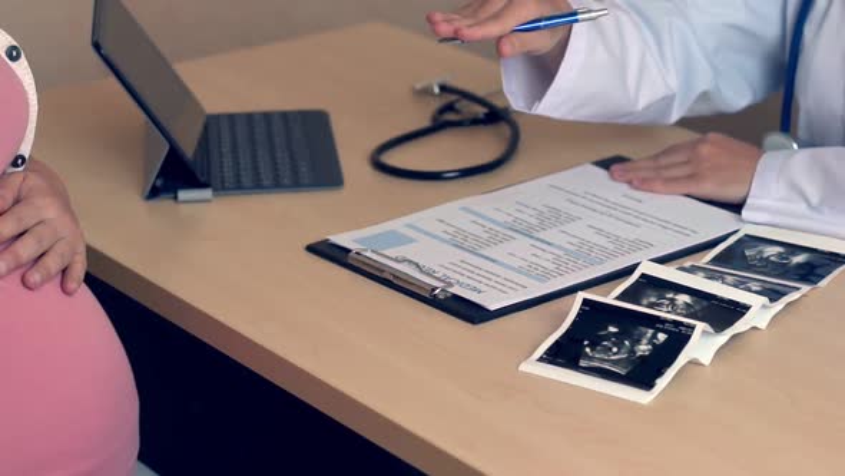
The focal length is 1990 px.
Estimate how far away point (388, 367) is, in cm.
138.4
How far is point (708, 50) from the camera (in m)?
1.821
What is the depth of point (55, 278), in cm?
141.5
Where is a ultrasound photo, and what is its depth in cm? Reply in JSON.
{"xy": [619, 344], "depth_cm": 140.0}
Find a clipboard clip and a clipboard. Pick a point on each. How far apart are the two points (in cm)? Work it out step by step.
Clipboard clip: pixel (400, 274), depth ≈ 149.8 cm
Clipboard: pixel (460, 303), depth ≈ 146.3 cm
Gap across the image ≈ 4.9 cm
Depth gap = 149.8 - 146.3 = 3.5 cm
Total distance = √(gap across the image² + depth gap²) = √(4.9² + 3.5²) = 6.0 cm
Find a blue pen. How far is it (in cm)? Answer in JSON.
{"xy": [547, 22], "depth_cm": 165.0}
